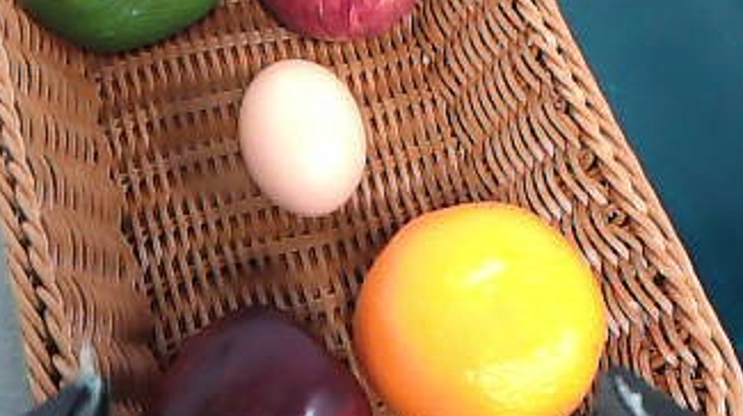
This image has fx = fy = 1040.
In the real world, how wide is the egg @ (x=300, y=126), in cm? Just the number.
4.3
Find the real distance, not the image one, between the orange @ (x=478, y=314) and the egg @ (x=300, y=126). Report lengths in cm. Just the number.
9.2
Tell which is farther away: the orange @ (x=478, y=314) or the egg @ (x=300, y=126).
egg
